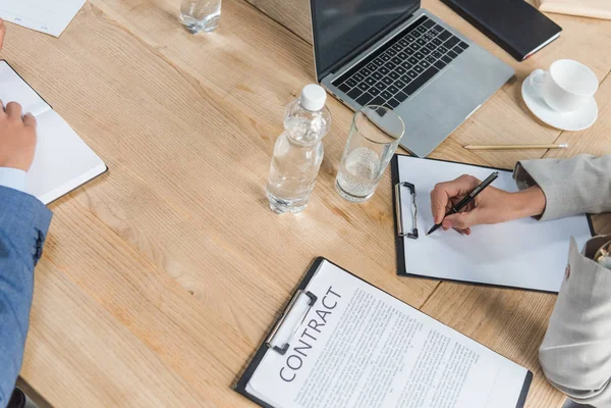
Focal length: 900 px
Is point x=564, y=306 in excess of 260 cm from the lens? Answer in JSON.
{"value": false}
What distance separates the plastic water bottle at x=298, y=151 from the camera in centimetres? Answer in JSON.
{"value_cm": 128}
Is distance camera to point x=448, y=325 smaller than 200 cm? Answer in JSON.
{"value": true}
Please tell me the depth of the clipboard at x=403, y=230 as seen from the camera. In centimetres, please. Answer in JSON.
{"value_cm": 129}
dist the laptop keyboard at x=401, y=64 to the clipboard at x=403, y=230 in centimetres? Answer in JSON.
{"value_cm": 33}
